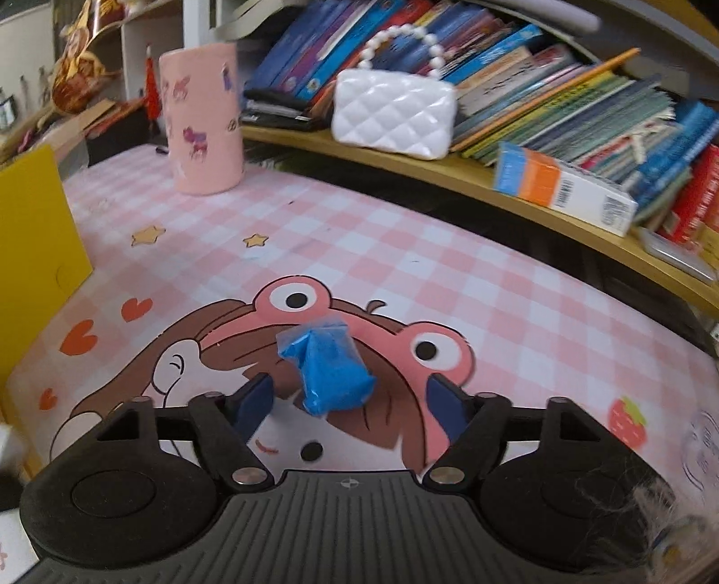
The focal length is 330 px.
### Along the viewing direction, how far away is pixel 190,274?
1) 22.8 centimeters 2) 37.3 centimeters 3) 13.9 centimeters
1

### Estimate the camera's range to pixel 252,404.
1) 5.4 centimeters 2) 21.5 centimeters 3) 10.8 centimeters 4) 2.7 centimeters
3

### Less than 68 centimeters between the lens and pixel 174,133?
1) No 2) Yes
2

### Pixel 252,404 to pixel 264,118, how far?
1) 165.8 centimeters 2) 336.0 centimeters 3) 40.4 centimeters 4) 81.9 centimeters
3

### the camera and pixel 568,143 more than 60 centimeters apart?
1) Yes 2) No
2

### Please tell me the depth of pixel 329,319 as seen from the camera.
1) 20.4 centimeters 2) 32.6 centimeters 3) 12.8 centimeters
1

